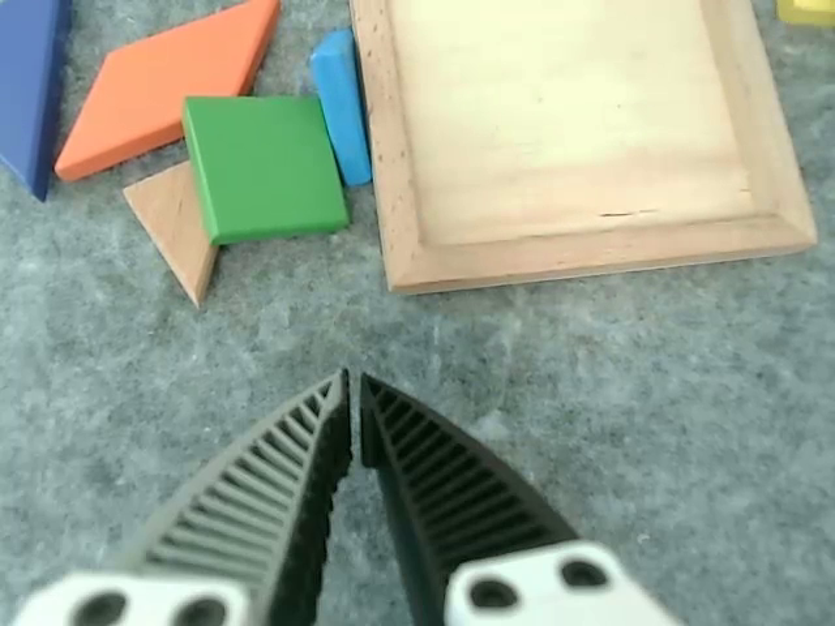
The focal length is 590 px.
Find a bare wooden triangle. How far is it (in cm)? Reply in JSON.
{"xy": [176, 228], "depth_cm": 15.4}
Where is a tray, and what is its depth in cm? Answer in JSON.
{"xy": [398, 196], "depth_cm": 15.7}
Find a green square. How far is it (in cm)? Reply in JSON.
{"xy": [262, 168], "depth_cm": 15.2}
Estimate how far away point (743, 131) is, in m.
0.172
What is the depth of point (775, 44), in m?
0.180
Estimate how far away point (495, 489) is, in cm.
9.5
